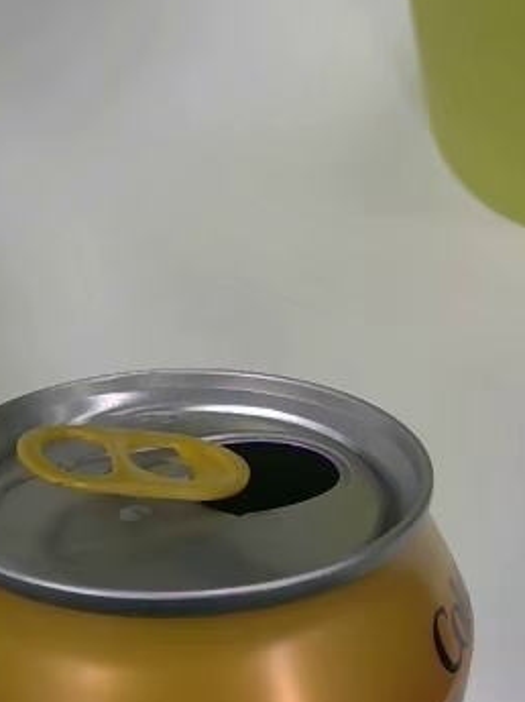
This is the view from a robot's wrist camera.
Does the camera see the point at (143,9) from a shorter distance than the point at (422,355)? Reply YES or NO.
NO.

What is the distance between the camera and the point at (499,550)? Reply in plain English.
The camera is 14.2 inches from the point at (499,550).

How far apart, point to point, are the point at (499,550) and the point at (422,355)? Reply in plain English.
Roughly 3.9 inches in a straight line.

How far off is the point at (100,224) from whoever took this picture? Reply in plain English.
Depth: 17.9 inches.

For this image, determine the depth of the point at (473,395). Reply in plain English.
The camera is 15.2 inches from the point at (473,395).

